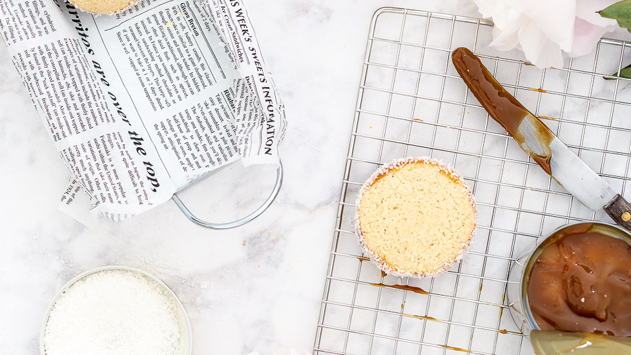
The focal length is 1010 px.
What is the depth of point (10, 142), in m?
0.540
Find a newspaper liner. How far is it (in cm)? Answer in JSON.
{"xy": [135, 55], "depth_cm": 52.6}
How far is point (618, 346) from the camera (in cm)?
45.3
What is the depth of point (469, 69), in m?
0.518
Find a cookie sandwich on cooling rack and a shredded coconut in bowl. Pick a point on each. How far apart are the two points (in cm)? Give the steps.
Cookie sandwich on cooling rack: at (415, 217), depth: about 49.9 cm
Shredded coconut in bowl: at (116, 341), depth: about 52.2 cm
Difference across the image: about 16.5 cm
Depth difference = 52.2 - 49.9 = 2.3 cm
Straight-line distance = sqrt(difference across the image^2 + depth difference^2) = sqrt(16.5^2 + 2.3^2) = 16.7 cm
